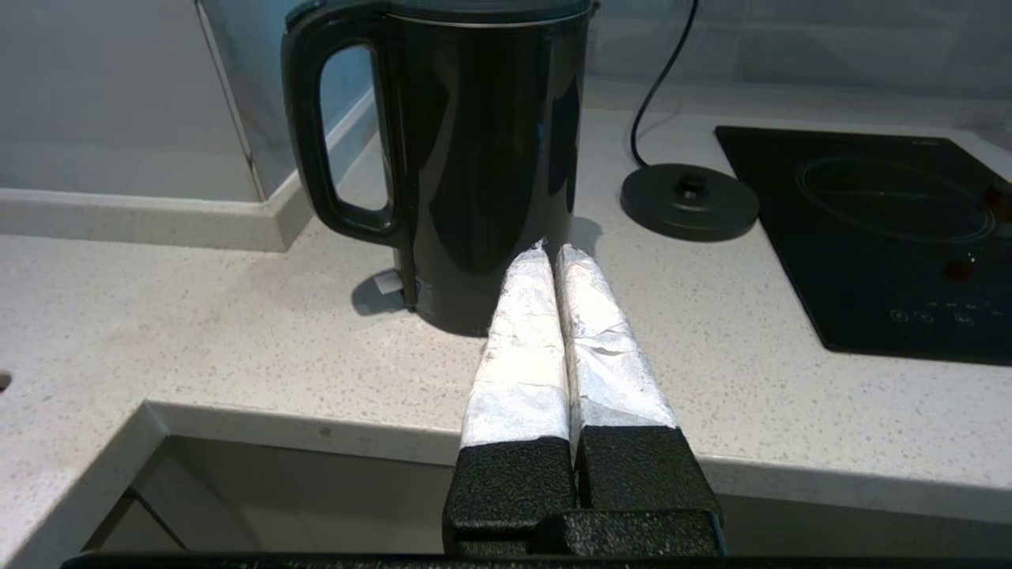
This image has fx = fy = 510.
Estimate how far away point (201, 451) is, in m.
0.371
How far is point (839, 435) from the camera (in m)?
0.320
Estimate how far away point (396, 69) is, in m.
0.262
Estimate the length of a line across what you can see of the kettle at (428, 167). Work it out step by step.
True size ≈ 16.1 cm
Edge pixels: (298, 167), (575, 167)
Size in the image = 575 − 298 = 277 px
